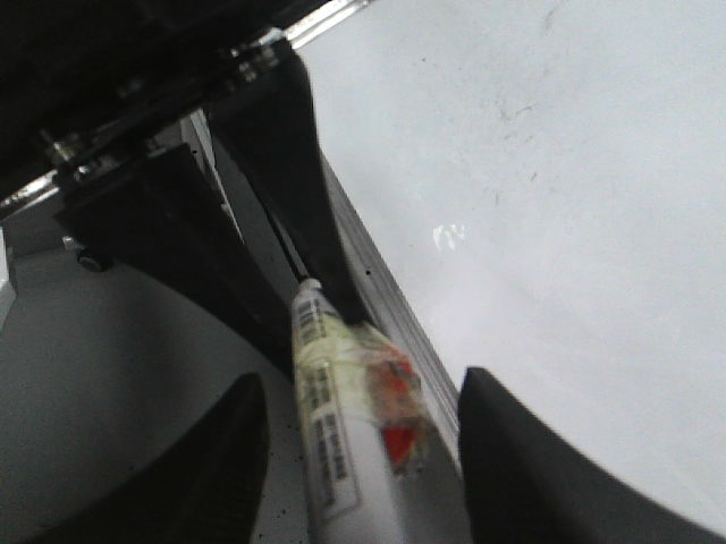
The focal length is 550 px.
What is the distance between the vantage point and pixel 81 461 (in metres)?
1.082

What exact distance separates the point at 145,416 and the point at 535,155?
1094mm

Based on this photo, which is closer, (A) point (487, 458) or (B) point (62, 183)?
(A) point (487, 458)

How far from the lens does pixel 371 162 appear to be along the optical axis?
338 millimetres

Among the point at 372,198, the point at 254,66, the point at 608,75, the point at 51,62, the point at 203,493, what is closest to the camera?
the point at 203,493

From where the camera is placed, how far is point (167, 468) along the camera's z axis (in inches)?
3.06

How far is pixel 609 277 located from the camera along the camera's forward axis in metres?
0.248

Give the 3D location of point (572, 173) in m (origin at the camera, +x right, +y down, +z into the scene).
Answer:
(0.099, -0.042, 0.270)

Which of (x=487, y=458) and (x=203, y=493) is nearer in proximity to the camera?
(x=203, y=493)

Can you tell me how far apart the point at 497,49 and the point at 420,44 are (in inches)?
2.07

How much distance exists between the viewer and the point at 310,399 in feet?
0.400

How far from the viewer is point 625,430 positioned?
230 mm

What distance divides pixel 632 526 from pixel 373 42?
0.347 m

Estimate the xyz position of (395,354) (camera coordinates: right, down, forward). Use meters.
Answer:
(0.007, 0.024, 0.141)

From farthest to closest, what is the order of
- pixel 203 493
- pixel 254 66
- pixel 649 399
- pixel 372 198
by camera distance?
pixel 372 198 → pixel 649 399 → pixel 254 66 → pixel 203 493

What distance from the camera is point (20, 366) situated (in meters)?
1.190

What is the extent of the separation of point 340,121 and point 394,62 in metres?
0.049

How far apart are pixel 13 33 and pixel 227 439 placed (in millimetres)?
79

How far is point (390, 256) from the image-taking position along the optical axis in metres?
0.312

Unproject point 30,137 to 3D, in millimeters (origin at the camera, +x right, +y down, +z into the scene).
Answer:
(-72, -26, 119)

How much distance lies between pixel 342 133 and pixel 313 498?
0.918 feet

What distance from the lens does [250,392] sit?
10.6cm

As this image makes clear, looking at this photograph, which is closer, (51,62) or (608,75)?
(51,62)
